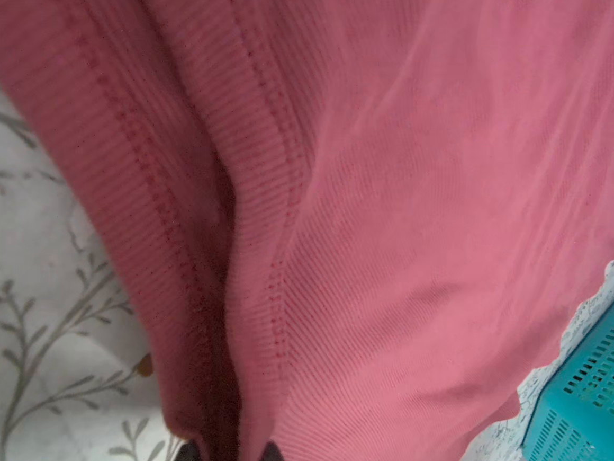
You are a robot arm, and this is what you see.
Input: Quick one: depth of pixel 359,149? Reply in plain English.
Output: Looks like 9.5 centimetres.
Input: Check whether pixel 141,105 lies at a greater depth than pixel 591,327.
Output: No
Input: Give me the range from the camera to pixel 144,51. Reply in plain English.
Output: Estimated at 6.0 centimetres.
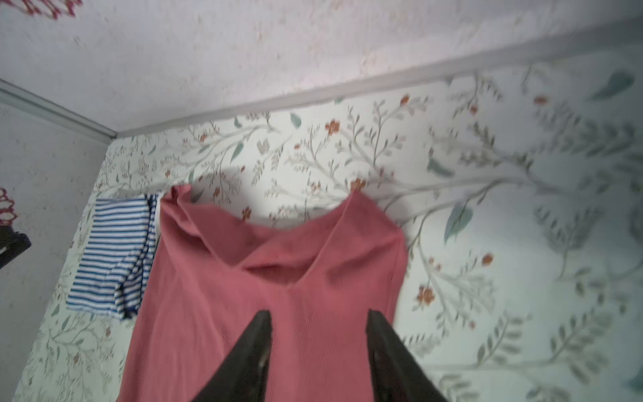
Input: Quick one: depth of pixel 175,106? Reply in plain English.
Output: Looks like 42.2 centimetres.
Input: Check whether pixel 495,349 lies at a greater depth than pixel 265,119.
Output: No
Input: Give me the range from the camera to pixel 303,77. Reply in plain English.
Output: Estimated at 30.2 centimetres.
